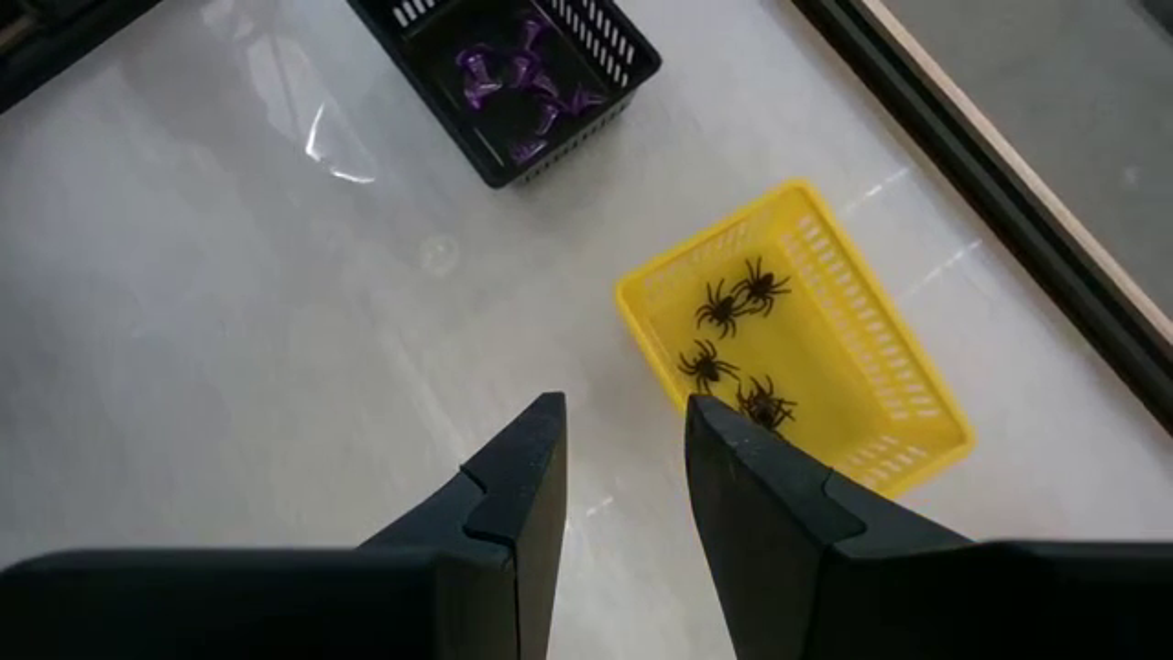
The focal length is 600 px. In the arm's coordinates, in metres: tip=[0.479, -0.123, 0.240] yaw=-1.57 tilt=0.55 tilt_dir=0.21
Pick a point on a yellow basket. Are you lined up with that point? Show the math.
Yellow basket: pixel (798, 341)
Going straight down, the gripper lands at: (652, 433)
Gap right in the picture ≈ 0.082 m
Gap up in the picture ≈ 0.051 m
Picture right, in the arm's axes = (cos(yaw), sin(yaw)) = (cos(-1.57), sin(-1.57)) = (0.001, -1.000)
Picture up, in the arm's axes = (-sin(yaw), cos(yaw)) = (1.000, 0.001)
Move = gap right * picture right + gap up * picture up = 0.082 * (0.001, -1.000) + 0.051 * (1.000, 0.001) = (0.051, -0.082) m
Target = tip + move = (0.479, -0.123) + (0.051, -0.082) = (0.530, -0.205) m
Length of the move = sqrt(0.051^2 + (-0.082)^2) = 0.097 m
Lined up (within 0.02 m)? 0.097 >= 0.02, so no
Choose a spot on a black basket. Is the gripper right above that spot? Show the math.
Black basket: pixel (530, 74)
Going straight down, the gripper lands at: (652, 433)
Gap right in the picture ≈ -0.070 m
Gap up in the picture ≈ 0.217 m
Picture right, in the arm's axes = (cos(yaw), sin(yaw)) = (cos(-1.57), sin(-1.57)) = (0.001, -1.000)
Picture up, in the arm's axes = (-sin(yaw), cos(yaw)) = (1.000, 0.001)
Move = gap right * picture right + gap up * picture up = -0.070 * (0.001, -1.000) + 0.217 * (1.000, 0.001) = (0.217, 0.070) m
Target = tip + move = (0.479, -0.123) + (0.217, 0.070) = (0.696, -0.053) m
Length of the move = sqrt(0.217^2 + 0.070^2) = 0.228 m
Lined up (within 0.02 m)? 0.228 >= 0.02, so no
